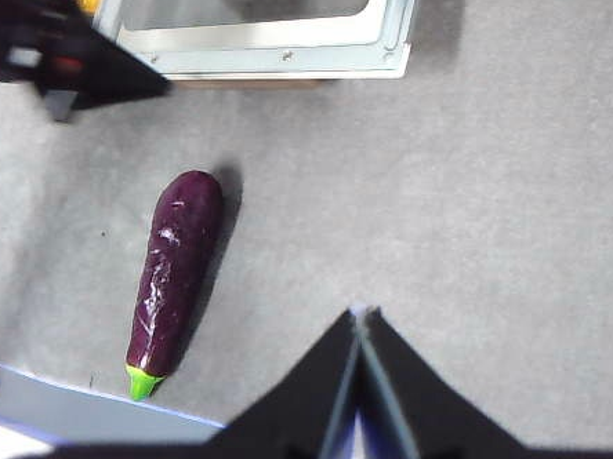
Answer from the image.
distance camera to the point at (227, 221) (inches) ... 18.6
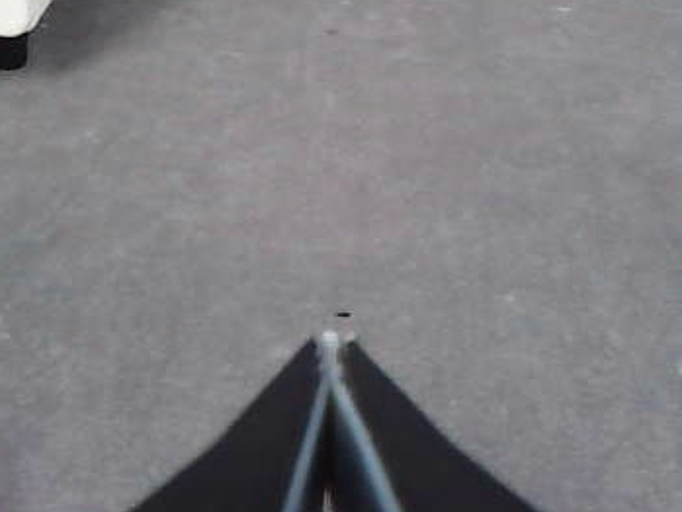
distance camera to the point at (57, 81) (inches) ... 16.3
